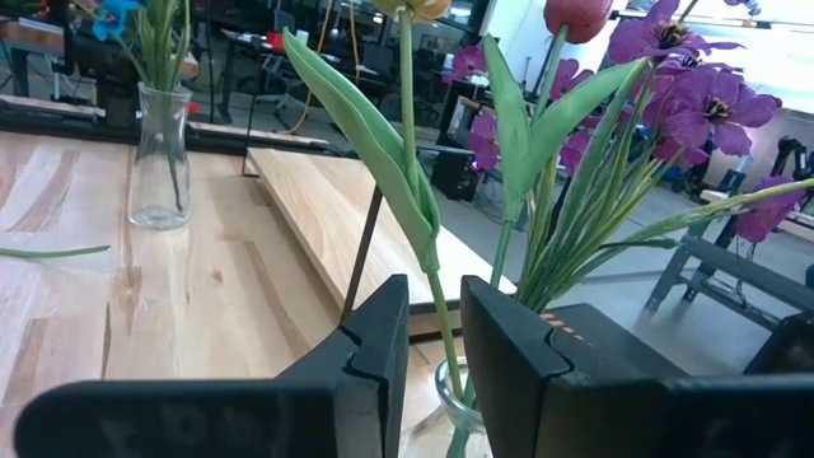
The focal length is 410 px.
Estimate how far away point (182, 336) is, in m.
0.305
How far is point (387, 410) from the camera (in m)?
0.066
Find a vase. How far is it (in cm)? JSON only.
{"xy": [159, 176], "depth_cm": 41.3}
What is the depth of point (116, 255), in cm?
37.3
